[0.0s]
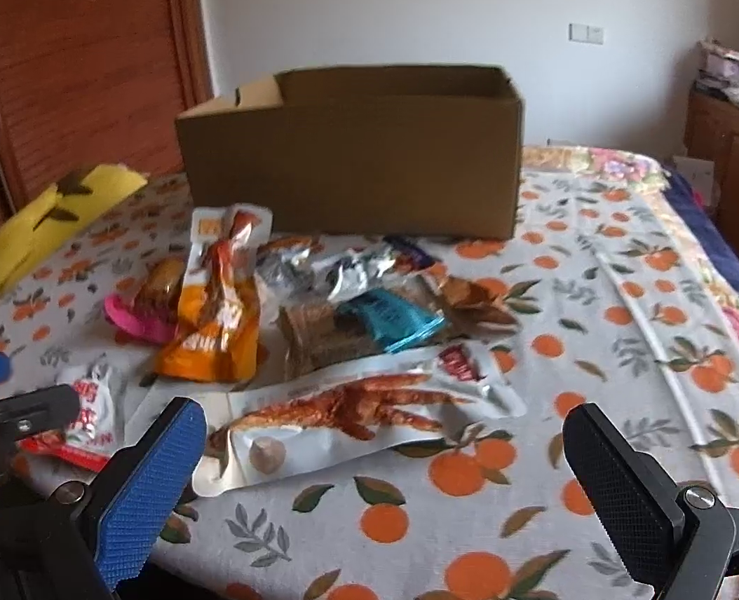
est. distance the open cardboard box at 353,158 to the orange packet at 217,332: 7 in.
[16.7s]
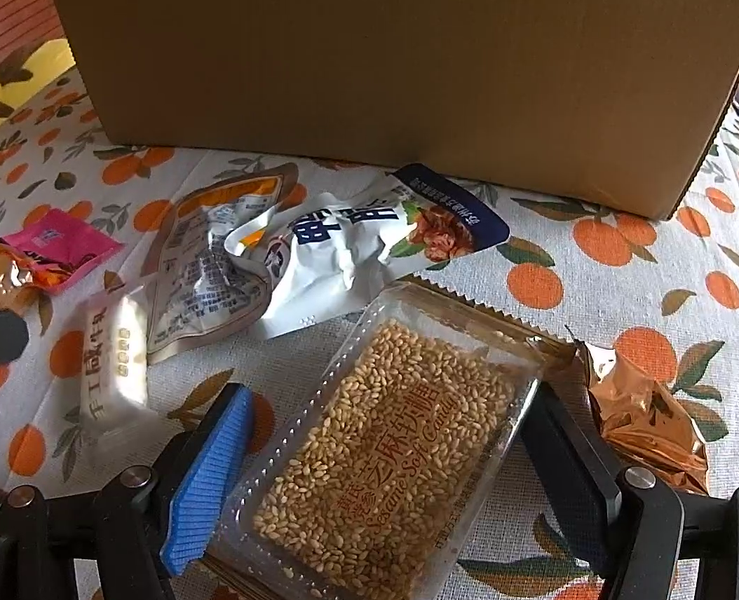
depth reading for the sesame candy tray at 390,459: 4 in.
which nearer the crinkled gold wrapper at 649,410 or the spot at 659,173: The crinkled gold wrapper at 649,410.
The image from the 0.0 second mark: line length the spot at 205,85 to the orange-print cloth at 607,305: 92 in.
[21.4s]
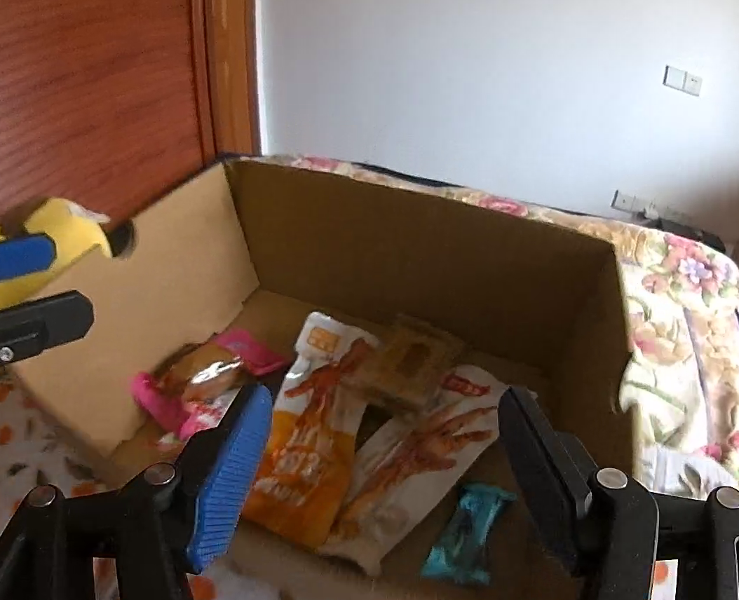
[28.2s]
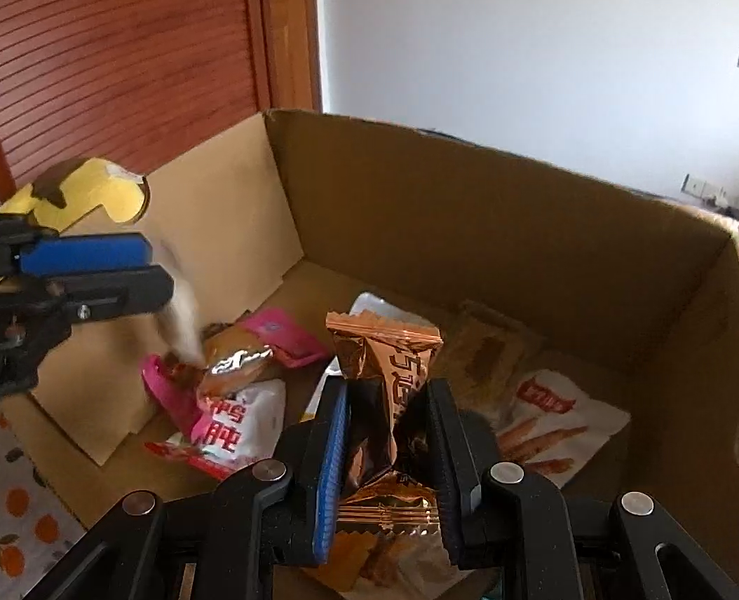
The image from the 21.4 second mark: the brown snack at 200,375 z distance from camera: 11 in.
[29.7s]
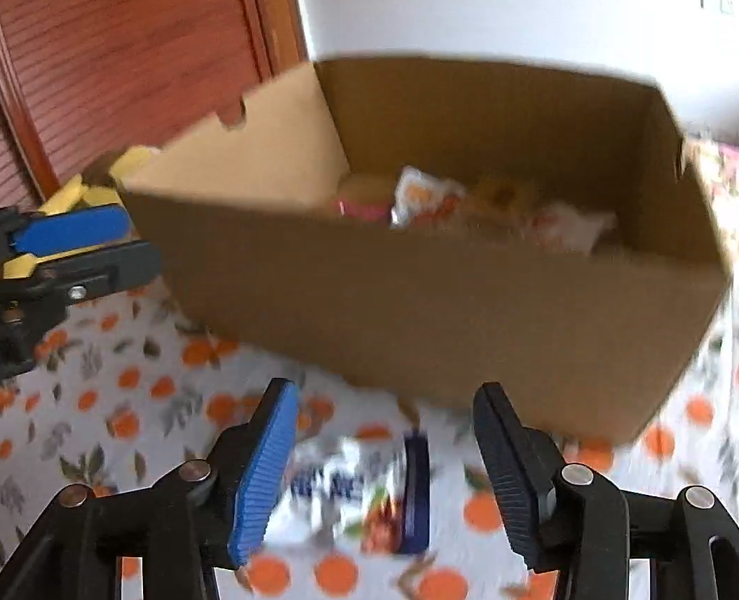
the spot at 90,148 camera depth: 27 in.
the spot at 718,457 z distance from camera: 7 in.
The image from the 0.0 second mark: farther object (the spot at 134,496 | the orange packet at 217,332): The orange packet at 217,332.
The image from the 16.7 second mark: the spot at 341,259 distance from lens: 5 in.
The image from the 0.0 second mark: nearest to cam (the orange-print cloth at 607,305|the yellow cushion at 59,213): The orange-print cloth.
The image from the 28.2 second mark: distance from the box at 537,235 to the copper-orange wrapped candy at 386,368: 6 in.
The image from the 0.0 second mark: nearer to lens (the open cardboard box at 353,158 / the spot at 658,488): The spot at 658,488.
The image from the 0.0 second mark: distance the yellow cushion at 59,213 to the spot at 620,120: 89 in.
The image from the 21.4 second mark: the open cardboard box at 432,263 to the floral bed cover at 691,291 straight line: 35 in.
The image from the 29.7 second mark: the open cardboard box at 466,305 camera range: 6 in.
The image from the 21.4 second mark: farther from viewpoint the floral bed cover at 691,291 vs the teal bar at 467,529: The floral bed cover.
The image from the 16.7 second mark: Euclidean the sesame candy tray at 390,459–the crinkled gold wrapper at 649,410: 3 in.
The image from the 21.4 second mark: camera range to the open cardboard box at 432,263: 12 in.
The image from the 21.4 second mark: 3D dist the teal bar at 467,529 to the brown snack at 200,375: 8 in.
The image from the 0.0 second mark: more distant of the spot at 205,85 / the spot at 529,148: The spot at 205,85.
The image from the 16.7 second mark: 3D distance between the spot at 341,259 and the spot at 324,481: 3 in.
